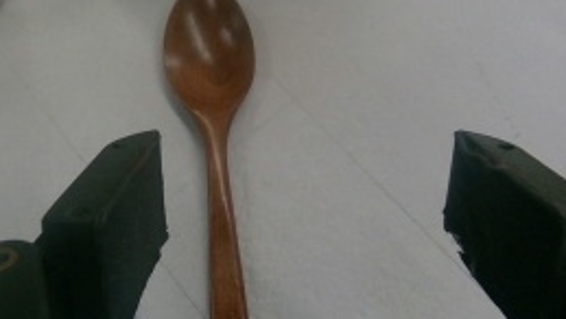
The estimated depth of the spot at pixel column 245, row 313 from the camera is 18.9 centimeters.
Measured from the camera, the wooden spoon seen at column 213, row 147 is 20.4 centimeters away.
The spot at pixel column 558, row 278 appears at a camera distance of 7.2 centimeters.
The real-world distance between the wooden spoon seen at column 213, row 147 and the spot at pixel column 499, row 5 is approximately 17.6 centimeters.
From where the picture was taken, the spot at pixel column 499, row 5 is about 25.9 centimeters away.
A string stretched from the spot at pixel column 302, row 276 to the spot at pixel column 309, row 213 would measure 2.7 centimeters.
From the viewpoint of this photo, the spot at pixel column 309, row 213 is 20.8 centimeters away.
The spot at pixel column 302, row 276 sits 19.8 centimeters from the camera.
